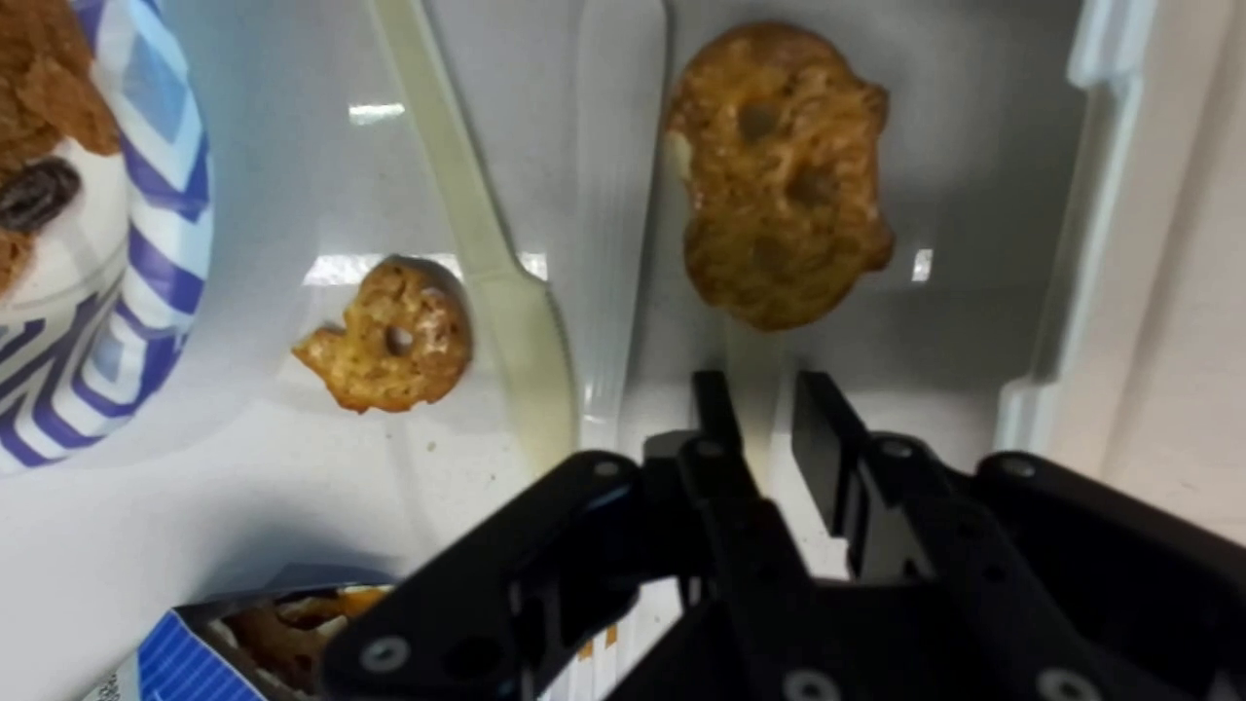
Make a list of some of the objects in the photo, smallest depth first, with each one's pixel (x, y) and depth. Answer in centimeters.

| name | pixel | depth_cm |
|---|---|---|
| brown cereal piece | [773, 134] | 13.2 |
| brown cereal piece | [67, 101] | 14.5 |
| blue patterned paper bowl | [102, 315] | 14.6 |
| dark raisin | [39, 193] | 15.1 |
| brown cereal piece | [16, 248] | 16.0 |
| pale plastic knife | [513, 311] | 16.6 |
| brown cereal piece | [403, 344] | 17.0 |
| blue cereal box | [268, 645] | 19.5 |

